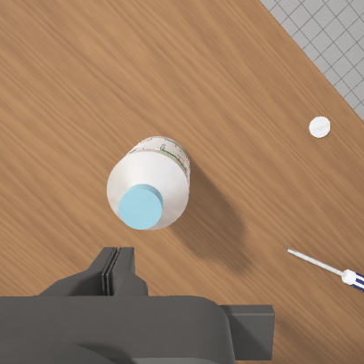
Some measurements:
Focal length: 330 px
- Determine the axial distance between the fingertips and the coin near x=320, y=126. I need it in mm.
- The coin near x=320, y=126 is 193 millimeters ahead.
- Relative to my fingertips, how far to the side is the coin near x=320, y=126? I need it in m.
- For the coin near x=320, y=126: 0.174 meters right.
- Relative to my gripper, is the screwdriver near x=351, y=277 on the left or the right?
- Right, I think.
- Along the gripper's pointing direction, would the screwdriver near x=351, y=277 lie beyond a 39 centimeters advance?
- No.
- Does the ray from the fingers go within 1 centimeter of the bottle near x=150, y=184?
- No.
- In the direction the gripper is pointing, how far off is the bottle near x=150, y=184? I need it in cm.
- 7.7 centimeters more.
